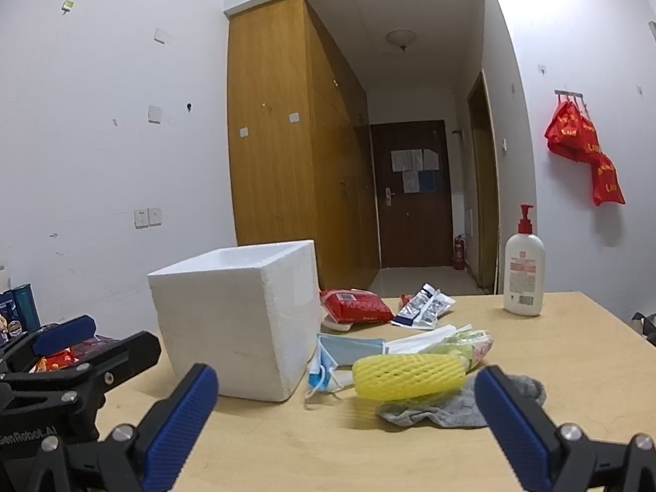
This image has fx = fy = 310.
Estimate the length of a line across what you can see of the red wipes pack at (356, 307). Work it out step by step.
Physical size: about 6.2 cm
Edge pixels: (356, 289), (356, 323)
Apparent size = 323 - 289 = 34 px
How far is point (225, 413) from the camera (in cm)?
31.3
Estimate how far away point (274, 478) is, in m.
0.22
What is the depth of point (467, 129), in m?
3.02
